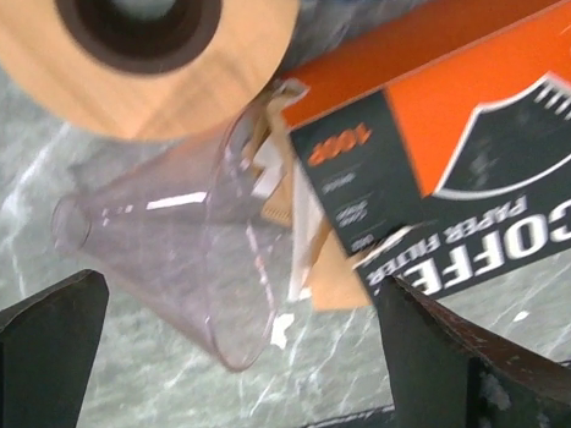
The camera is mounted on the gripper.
orange coffee filter box pixel:
(490, 157)
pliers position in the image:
Pliers not found.
